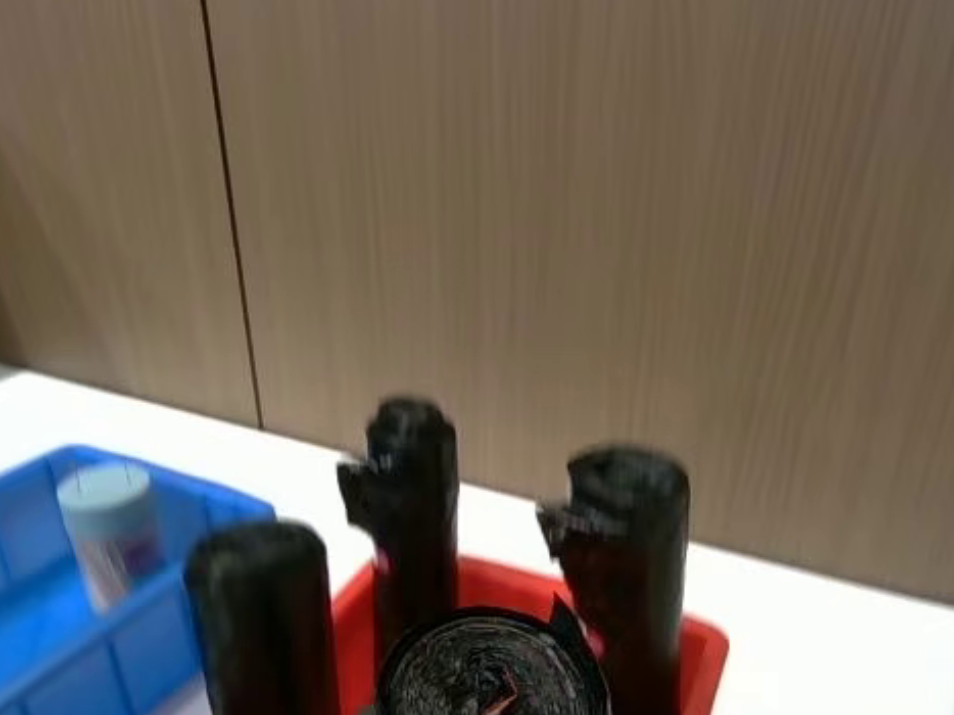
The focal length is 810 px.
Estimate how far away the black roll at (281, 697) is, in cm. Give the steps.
Real size ≈ 4.2 cm
Edges: (211, 711), (336, 687)
Size in the image = √((336 - 211)² + (711 - 687)²) = 127 px
Distance from the camera = focal length · real size / size in the image = 810 · 4.2 / 127 = 26.8 cm
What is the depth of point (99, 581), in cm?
45.4
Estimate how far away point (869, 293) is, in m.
0.438
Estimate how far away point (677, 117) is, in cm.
44.5
